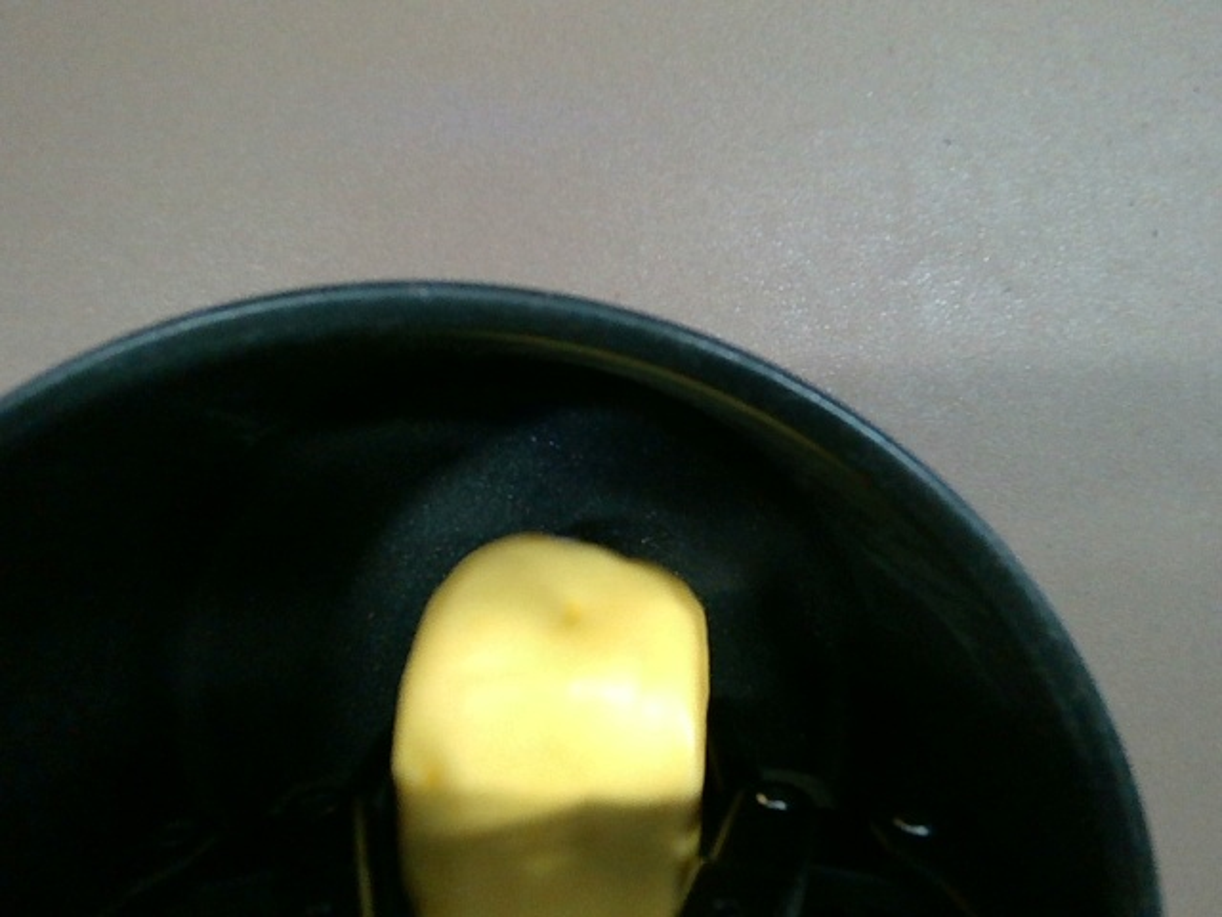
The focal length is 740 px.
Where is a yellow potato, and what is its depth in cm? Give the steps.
Location: (554, 736)
Opposite edges: (394, 725), (705, 725)
Size in pixels = 705 - 394 = 311 px
Actual size ≈ 5.1 cm
Distance from the camera = focal length × actual size / size in pixels = 740 × 5.1 / 311 = 12.1 cm
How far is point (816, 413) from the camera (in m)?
0.10
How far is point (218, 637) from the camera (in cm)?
15.4
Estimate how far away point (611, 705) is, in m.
0.12
